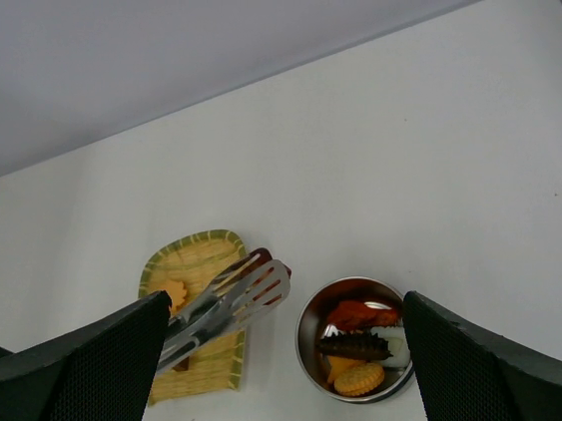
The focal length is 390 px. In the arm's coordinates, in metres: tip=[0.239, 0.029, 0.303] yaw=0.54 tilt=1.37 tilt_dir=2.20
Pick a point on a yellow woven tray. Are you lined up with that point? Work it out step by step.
Yellow woven tray: at (191, 259)
Going straight down, the gripper lands at: (392, 385)
Gap right in the image: about -0.256 m
Gap up in the image: about 0.179 m
Image right, in the arm's axes = (cos(yaw), sin(yaw)) = (cos(0.54), sin(0.54)) = (0.858, 0.514)
Image up, in the arm's axes = (-sin(yaw), cos(yaw)) = (-0.514, 0.858)
Move = gap right * image right + gap up * image up = -0.256 * (0.858, 0.514) + 0.179 * (-0.514, 0.858) = (-0.312, 0.022) m
New position = tip + move = (0.239, 0.029) + (-0.312, 0.022) = (-0.073, 0.051) m
Distance to move = sqrt((-0.312)^2 + 0.022^2) = 0.313 m
Lined up (within 0.02 m)? 0.313 >= 0.02, so no
